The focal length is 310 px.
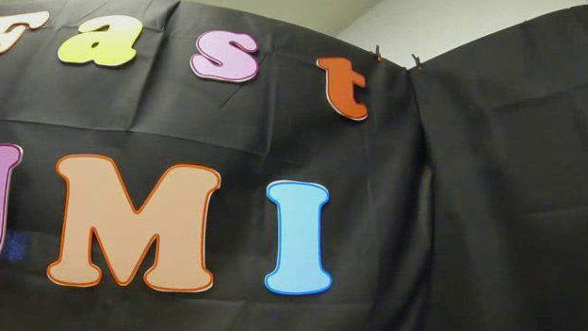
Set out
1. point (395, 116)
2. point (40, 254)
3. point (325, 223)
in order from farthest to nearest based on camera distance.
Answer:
point (395, 116) → point (325, 223) → point (40, 254)

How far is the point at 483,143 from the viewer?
82.2cm

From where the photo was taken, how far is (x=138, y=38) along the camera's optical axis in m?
0.71

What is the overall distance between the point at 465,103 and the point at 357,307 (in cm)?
82.0

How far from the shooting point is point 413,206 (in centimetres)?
89.8

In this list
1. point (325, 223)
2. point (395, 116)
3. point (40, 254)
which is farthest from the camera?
point (395, 116)

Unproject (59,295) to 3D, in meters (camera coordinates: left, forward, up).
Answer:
(0.498, 0.447, -0.299)

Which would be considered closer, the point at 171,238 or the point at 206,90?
the point at 171,238

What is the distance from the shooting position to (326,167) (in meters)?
0.79

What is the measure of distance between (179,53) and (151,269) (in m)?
0.65

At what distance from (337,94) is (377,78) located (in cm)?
25.5

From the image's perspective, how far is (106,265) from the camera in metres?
0.51

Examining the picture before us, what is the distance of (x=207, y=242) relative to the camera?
61.0 cm

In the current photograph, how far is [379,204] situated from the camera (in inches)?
32.03

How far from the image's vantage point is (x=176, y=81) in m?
0.72

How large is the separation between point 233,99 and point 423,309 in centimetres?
87.8

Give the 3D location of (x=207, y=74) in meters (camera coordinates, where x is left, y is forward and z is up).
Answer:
(0.214, 0.753, 0.280)

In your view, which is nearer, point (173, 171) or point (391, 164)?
point (173, 171)

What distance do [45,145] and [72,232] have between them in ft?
0.81

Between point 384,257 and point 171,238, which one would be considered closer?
point 171,238

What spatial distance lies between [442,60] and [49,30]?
1346 millimetres

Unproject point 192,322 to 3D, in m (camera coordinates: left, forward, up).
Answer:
(0.208, 0.536, -0.375)

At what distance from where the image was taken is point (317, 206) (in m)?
0.73
